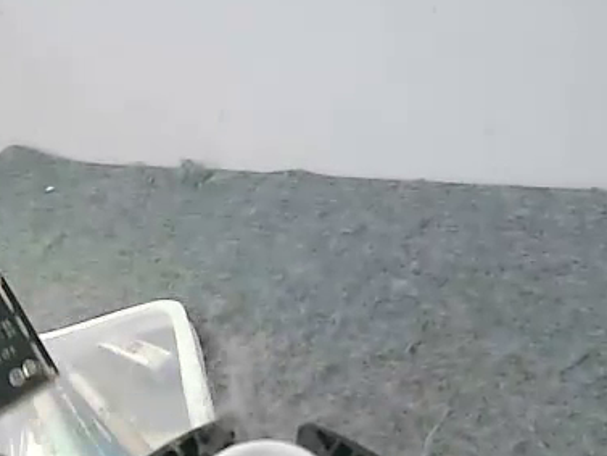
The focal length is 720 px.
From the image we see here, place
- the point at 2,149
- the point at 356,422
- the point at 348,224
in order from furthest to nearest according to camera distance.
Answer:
the point at 2,149, the point at 348,224, the point at 356,422

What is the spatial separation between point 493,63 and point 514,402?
236 millimetres

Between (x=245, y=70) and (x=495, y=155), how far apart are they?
0.676 ft

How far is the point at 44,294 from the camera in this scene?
1.865 feet

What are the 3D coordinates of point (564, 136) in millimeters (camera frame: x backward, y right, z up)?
(-518, 184, 65)

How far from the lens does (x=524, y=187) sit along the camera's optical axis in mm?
544

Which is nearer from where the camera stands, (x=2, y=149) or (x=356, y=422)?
(x=356, y=422)

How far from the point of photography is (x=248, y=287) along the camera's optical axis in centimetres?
52.1

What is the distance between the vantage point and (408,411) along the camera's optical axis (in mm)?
398

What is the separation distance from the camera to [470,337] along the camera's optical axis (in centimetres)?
43.4

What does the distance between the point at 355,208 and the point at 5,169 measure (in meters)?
0.402

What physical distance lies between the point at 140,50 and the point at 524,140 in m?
0.317

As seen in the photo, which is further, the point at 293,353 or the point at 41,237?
the point at 41,237

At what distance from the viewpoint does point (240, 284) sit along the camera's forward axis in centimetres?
52.6

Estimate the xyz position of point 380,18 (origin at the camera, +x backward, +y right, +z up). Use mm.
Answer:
(-516, 54, 144)

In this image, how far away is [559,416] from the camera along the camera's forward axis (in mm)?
375

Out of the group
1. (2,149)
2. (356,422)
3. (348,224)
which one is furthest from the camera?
(2,149)

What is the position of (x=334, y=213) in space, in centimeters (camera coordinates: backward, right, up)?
(-57.1, 2.4, 1.1)

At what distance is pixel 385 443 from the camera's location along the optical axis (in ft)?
1.256

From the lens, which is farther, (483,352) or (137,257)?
(137,257)

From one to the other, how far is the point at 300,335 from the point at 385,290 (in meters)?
0.066

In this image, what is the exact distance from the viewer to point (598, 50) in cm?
47.2

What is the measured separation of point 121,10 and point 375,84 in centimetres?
21.5
